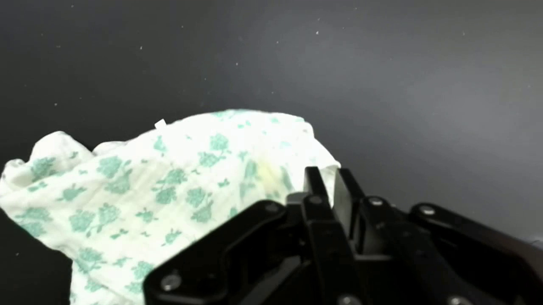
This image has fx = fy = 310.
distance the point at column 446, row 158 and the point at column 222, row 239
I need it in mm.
About 264 mm.
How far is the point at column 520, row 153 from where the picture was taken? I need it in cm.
About 31.1 cm from the camera.
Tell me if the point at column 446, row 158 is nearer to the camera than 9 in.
No.
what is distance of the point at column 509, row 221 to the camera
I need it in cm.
Estimated at 32.2 cm.
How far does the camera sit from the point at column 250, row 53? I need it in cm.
Around 24.2 cm.
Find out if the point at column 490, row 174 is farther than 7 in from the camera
Yes.
